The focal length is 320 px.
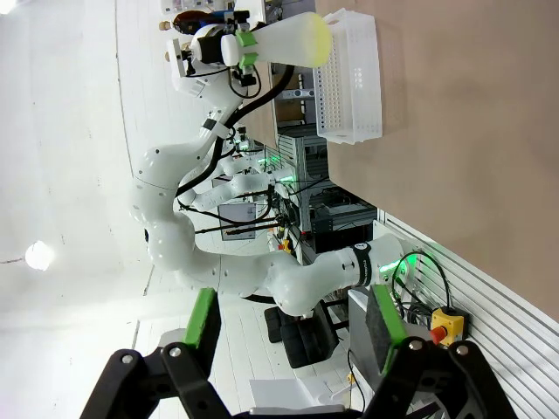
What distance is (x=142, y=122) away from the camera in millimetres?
4013

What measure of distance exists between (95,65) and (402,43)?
4.55m

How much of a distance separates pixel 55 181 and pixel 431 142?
4.83m

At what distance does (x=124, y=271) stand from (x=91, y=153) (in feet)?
5.97

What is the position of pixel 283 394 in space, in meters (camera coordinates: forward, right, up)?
(1.220, 0.007, -0.778)

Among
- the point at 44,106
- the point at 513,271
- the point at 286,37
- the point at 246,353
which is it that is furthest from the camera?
the point at 44,106

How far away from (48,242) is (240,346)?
3367 millimetres

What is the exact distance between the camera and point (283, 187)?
1.89 metres

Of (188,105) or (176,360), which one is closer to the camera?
(176,360)

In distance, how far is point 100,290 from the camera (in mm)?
3868

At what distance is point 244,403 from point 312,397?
5.079 feet

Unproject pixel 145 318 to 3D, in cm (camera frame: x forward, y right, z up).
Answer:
(341.0, -163.0, -124.0)

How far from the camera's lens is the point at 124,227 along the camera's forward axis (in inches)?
168.35

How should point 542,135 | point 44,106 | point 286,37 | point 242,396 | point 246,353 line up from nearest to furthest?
1. point 542,135
2. point 286,37
3. point 242,396
4. point 246,353
5. point 44,106

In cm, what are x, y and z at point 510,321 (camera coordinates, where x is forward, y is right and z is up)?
(49.0, 45.7, -21.4)

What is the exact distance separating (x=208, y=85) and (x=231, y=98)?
6.7cm

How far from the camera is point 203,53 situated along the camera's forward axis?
0.51 m

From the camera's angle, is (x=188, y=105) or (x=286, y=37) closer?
(x=286, y=37)

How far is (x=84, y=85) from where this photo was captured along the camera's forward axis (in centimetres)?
358.1

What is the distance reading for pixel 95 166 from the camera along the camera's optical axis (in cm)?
392.4

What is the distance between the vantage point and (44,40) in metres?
3.17

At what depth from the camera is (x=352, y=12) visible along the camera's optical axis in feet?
1.75

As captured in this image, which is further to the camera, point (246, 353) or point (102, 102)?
point (102, 102)
